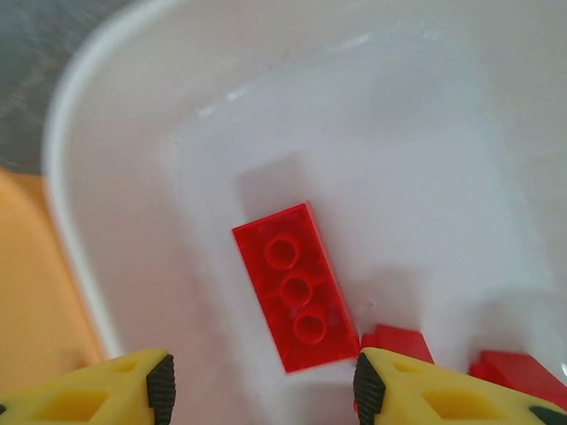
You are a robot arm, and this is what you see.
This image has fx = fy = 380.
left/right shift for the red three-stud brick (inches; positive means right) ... +0.5
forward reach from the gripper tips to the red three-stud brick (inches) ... 2.3
